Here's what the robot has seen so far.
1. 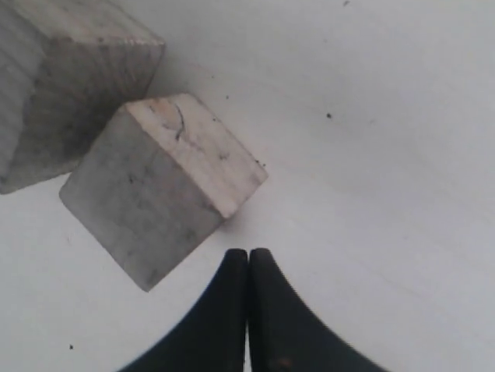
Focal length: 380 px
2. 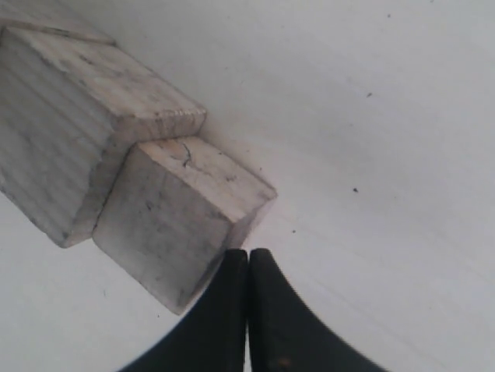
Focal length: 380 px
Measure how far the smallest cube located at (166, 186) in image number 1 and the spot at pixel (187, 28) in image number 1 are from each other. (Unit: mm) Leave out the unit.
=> 57
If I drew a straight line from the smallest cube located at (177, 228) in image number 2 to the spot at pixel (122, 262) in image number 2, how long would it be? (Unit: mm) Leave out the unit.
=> 25
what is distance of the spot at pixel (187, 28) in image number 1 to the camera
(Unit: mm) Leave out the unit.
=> 122
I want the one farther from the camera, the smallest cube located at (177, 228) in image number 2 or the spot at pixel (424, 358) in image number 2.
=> spot at pixel (424, 358) in image number 2
